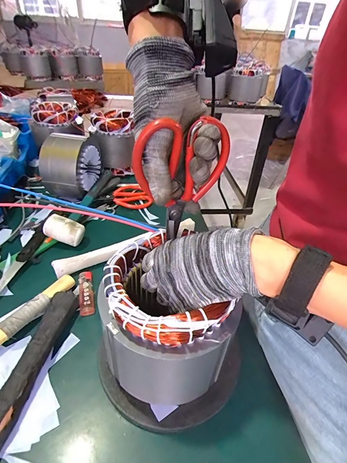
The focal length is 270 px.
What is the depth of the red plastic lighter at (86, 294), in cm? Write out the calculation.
Endpoints: (84, 271), (87, 316)
Actual size ≈ 7.7 cm
Size in pixels = √((87 − 84)² + (316 − 271)²) = 45 px
Depth = focal length × actual size ÷ size in pixels = 270 × 7.7 ÷ 45 = 46.2 cm
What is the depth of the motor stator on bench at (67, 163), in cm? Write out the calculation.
Endpoints: (70, 134), (70, 201)
Actual size ≈ 17.1 cm
Size in pixels = 201 − 134 = 67 px
Depth = focal length × actual size ÷ size in pixels = 270 × 17.1 ÷ 67 = 68.9 cm
